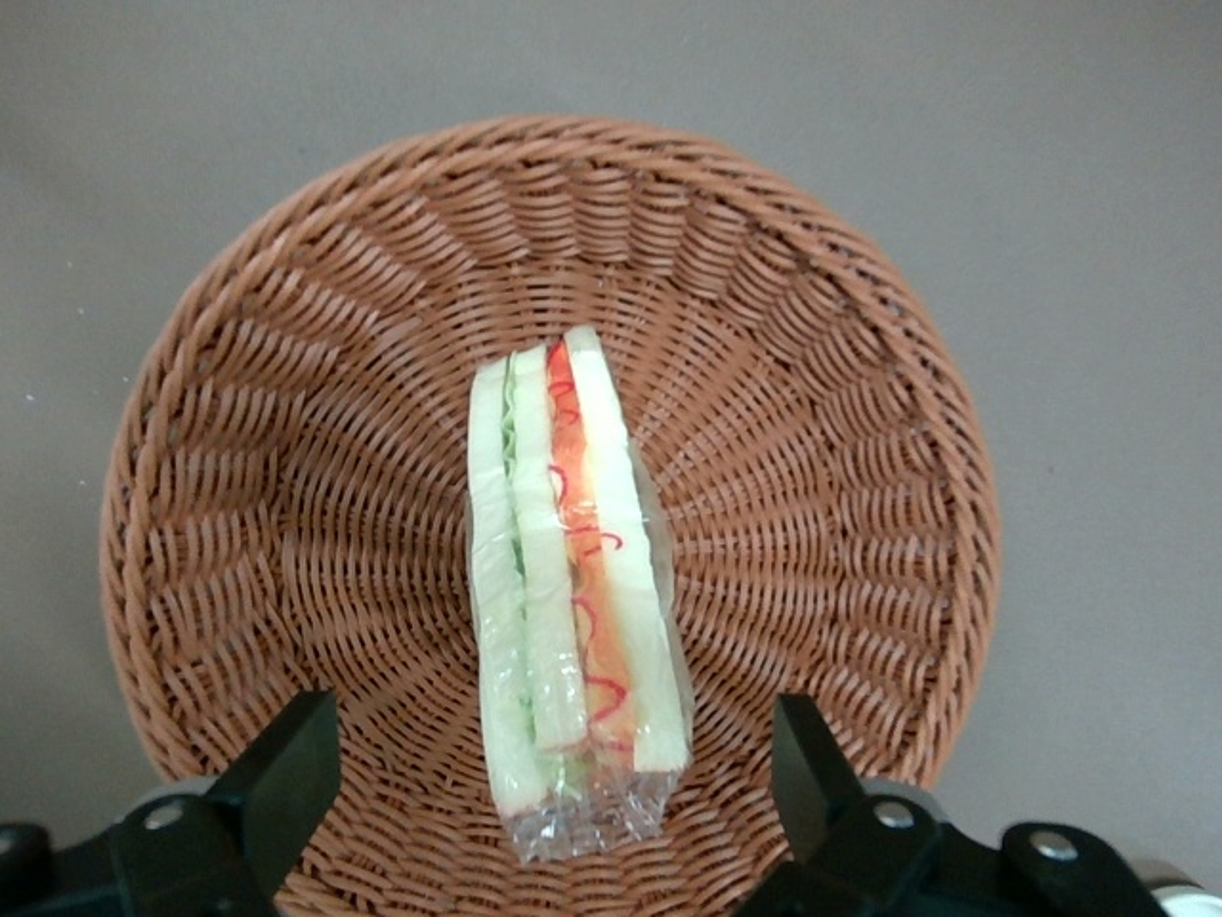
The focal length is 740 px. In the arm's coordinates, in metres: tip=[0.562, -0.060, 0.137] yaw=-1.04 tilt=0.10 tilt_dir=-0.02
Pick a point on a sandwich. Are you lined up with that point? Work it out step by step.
Sandwich: at (569, 593)
Where the gripper would land: (562, 680)
Offset right in the image ~ 0.002 m
Offset up in the image ~ 0.017 m
Image right, in the arm's axes = (cos(yaw), sin(yaw)) = (cos(-1.04), sin(-1.04)) = (0.506, -0.862)
Image up, in the arm's axes = (-sin(yaw), cos(yaw)) = (0.862, 0.506)
Move = offset right * image right + offset up * image up = 0.002 * (0.506, -0.862) + 0.017 * (0.862, 0.506) = (0.016, 0.007) m
Goal = tip + move = (0.562, -0.060) + (0.016, 0.007) = (0.578, -0.053) m
Distance to move = sqrt(0.016**2 + 0.007**2) = 0.017 m
Lined up (within 0.02 m)? 0.017 < 0.02, so yes
